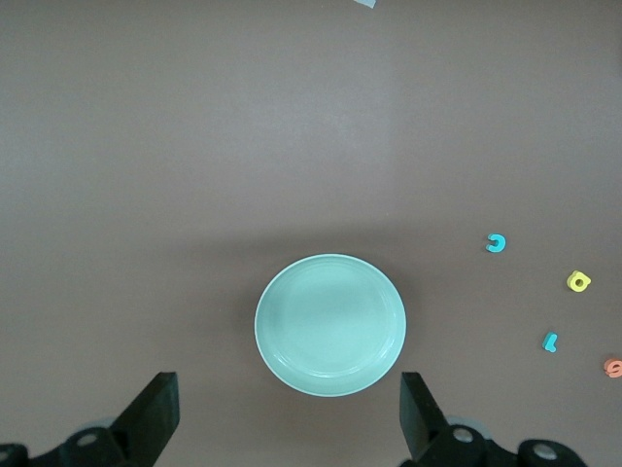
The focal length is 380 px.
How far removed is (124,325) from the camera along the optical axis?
20.08 inches

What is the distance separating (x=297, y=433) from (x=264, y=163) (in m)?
0.384

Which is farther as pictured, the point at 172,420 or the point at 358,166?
the point at 358,166

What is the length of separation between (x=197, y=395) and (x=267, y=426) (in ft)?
0.360

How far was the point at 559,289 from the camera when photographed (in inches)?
20.18

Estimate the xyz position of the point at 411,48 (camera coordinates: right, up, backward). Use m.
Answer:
(0.119, 0.232, -0.458)

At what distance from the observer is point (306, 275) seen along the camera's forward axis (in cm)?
49.9

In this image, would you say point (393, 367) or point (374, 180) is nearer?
point (374, 180)

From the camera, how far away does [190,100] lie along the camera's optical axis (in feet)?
1.521

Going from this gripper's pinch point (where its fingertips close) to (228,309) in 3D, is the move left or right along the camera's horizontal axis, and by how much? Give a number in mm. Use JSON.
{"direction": "left", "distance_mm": 105}

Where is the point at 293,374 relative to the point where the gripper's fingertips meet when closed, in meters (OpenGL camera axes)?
(-0.018, -0.122, -0.345)

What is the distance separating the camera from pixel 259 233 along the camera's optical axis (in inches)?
19.40

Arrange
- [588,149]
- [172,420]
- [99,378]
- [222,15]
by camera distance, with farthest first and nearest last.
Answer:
1. [99,378]
2. [588,149]
3. [222,15]
4. [172,420]

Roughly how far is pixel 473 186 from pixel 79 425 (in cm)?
63.9

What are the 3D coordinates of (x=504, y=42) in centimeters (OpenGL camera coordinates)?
(23.4, 24.0, -45.8)

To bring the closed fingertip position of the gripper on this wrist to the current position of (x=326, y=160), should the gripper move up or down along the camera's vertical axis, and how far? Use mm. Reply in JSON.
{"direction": "up", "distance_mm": 161}

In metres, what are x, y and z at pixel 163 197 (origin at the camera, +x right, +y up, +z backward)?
(-0.193, 0.051, -0.483)

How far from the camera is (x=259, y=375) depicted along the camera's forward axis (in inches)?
20.69

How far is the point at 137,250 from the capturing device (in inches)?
19.43

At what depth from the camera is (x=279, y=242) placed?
49.5 cm

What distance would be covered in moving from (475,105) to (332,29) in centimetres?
20.0

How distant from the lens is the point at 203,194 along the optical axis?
483mm

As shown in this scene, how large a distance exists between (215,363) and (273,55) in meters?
0.410

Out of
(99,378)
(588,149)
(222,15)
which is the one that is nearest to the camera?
(222,15)

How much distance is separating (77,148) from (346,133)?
1.114 ft

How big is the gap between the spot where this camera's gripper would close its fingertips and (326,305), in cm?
34.6

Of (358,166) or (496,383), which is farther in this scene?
(496,383)
